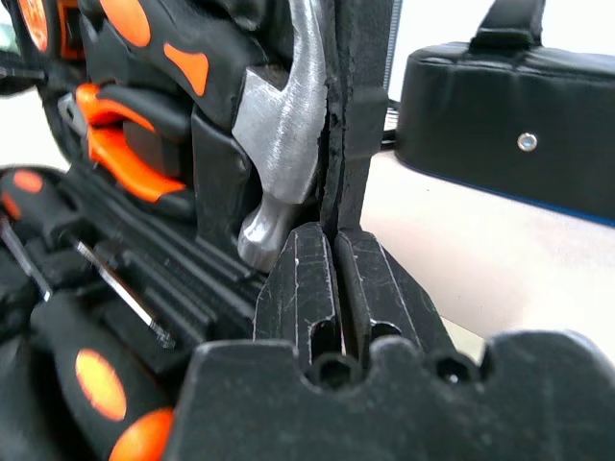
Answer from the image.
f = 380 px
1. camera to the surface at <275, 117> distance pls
Roughly 3.1 in
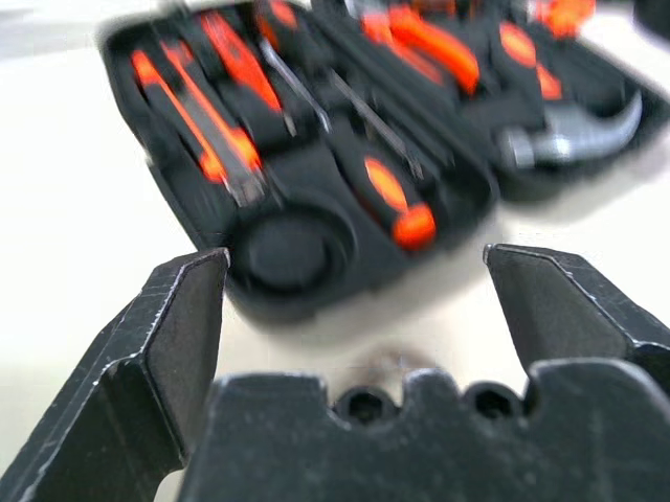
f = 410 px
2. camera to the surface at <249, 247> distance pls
Roughly 6.9 in
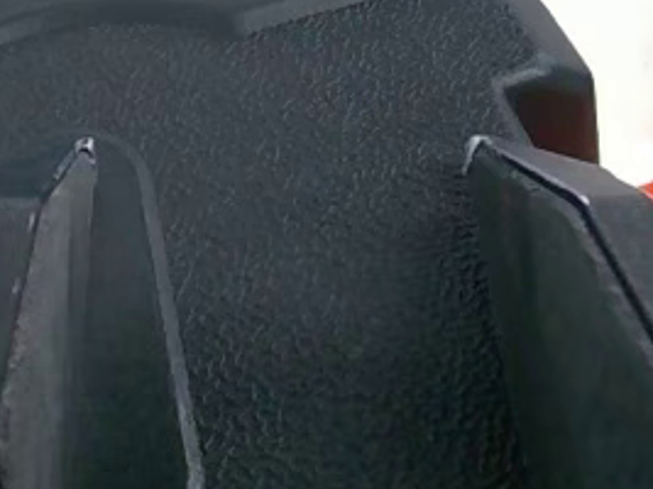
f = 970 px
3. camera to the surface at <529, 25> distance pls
Roughly 4.3 in
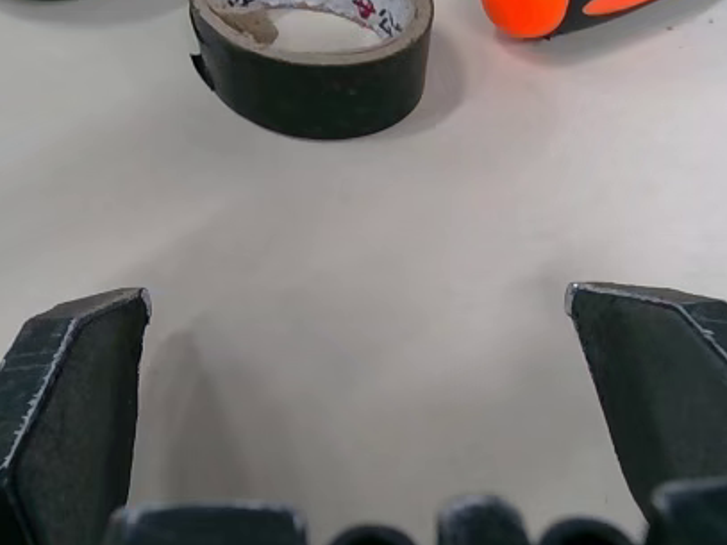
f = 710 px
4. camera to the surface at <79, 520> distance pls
Roughly 2.6 in
